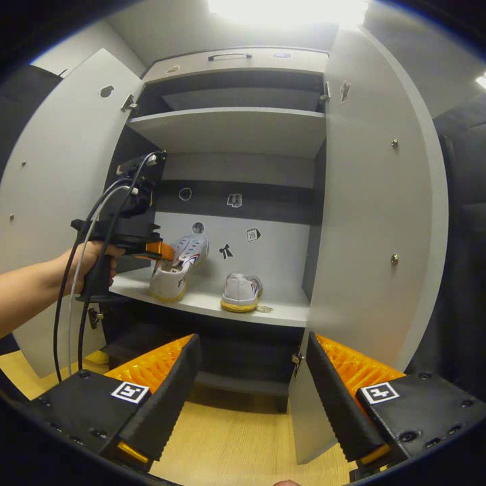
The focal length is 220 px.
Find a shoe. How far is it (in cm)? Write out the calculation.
Pixel: (244, 287)
Edge pixels: (224, 288), (258, 297)
Size in pixels = sqrt((258 - 224)**2 + (297 - 288)**2) = 35 px
Physical size ~ 6.2 cm
Distance = focal length * physical size / size in pixels = 220 * 6.2 / 35 = 39.0 cm
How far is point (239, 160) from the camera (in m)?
0.618
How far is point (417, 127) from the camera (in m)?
0.084
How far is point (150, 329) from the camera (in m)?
0.532
